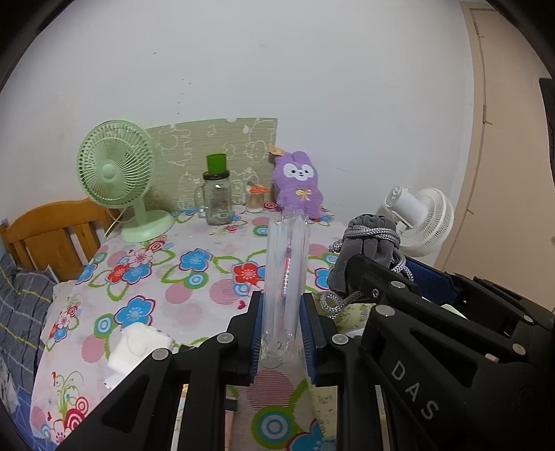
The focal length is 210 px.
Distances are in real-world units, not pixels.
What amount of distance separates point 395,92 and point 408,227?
542 millimetres

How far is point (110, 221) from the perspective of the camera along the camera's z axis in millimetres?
564

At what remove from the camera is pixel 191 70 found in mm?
436

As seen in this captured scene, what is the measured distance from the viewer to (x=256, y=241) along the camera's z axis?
1.659 ft

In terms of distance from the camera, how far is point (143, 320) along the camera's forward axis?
0.946 ft

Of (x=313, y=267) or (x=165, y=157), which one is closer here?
(x=313, y=267)

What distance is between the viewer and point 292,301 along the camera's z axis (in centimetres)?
11.6

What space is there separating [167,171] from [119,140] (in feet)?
0.89

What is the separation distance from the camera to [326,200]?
2.547 feet

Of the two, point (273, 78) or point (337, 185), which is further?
point (337, 185)

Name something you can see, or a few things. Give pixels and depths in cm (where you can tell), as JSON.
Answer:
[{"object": "green fan", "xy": [118, 177], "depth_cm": 35.6}, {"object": "folded white cloth", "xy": [137, 347], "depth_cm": 21.3}, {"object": "bench", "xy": [194, 305], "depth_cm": 33.1}, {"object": "small bottle", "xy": [255, 198], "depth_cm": 62.2}, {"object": "purple plush rabbit", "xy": [298, 187], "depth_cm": 58.8}, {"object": "glass jar", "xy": [217, 201]}]

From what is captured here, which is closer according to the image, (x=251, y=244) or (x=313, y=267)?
(x=313, y=267)

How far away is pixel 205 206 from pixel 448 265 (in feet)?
4.39

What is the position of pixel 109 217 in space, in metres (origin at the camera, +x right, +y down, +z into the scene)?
(-0.581, -0.088, 0.556)

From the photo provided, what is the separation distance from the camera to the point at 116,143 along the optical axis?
0.32m

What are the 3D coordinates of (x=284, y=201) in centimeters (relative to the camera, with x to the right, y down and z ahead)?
(1.3, -11.7, 59.9)

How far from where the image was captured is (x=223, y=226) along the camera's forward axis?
569 millimetres

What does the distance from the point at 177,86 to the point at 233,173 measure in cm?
34.9
